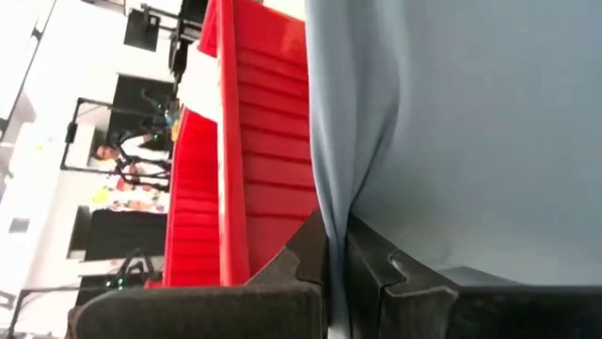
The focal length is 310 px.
Between the spot at (307, 222) and the spot at (246, 238), the object deeper in the scene is the spot at (246, 238).
The camera is separated from the spot at (166, 161) by three hundred twenty-eight centimetres.
The scene depth at the spot at (306, 172) is thirty-one centimetres.
The distance from the spot at (166, 161) to the spot at (363, 325) is three hundred fifty-four centimetres.
Going straight from the spot at (306, 172) to the spot at (260, 50) covers sixteen centimetres.
In this image, the depth of the spot at (299, 233) is roughly eight centimetres.
When the spot at (260, 50) and the spot at (363, 325) are compared by distance to the camera, the closer is the spot at (363, 325).
